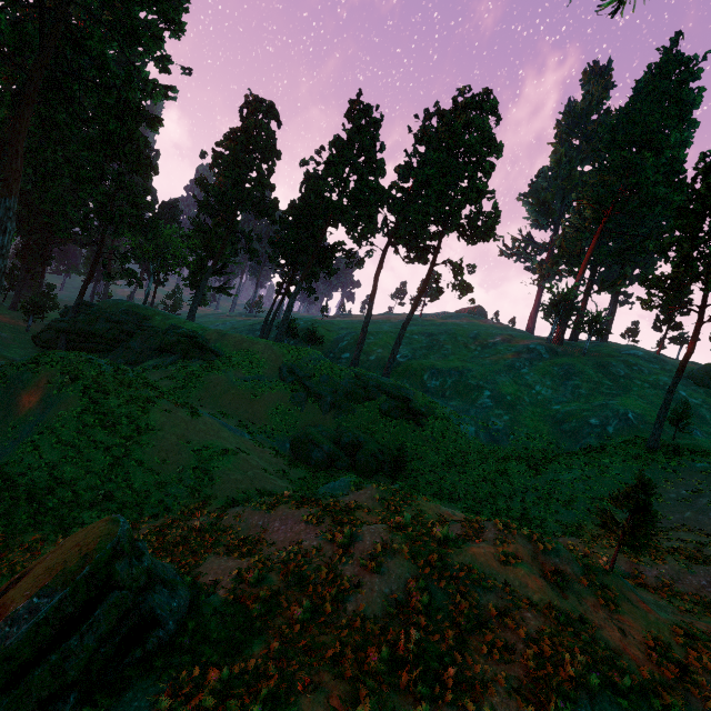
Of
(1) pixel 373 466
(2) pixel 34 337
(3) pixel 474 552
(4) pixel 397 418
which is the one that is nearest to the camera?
(3) pixel 474 552

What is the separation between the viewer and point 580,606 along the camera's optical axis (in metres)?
10.5

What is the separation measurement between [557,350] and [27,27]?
238 feet

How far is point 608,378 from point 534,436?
18.7 metres

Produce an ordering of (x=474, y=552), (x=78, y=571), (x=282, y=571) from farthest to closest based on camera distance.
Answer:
1. (x=474, y=552)
2. (x=282, y=571)
3. (x=78, y=571)

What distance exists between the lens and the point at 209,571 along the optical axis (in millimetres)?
11867

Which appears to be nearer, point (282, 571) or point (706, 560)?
point (282, 571)

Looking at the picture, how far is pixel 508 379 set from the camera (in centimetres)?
4525

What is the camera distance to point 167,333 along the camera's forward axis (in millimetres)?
38594

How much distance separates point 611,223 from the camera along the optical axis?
64.2m

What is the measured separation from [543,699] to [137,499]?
17.9m

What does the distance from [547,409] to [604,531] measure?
65.7 ft

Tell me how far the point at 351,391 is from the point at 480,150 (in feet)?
98.7

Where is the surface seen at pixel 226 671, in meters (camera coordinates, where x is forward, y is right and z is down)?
(6.93, -2.52, 6.16)

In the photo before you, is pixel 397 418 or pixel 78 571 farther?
pixel 397 418

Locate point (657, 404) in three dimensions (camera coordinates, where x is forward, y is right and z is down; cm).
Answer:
(3906, 3314, 543)

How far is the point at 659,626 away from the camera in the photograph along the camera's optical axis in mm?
10469

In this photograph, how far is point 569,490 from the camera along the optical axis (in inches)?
990

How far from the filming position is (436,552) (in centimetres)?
1150

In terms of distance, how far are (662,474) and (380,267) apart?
33838 millimetres

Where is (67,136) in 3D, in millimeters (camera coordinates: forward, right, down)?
(39688, -32184, -24495)

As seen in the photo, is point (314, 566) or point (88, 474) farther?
point (88, 474)

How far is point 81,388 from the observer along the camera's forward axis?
74.1 ft
